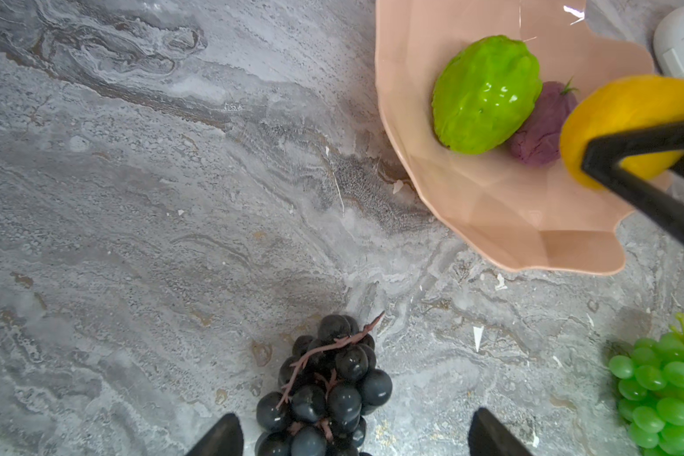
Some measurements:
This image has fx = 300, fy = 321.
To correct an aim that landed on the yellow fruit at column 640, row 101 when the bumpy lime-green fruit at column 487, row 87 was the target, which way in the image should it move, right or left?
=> left
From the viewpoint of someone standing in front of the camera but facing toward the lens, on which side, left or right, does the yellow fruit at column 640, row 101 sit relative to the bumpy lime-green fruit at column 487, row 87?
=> left
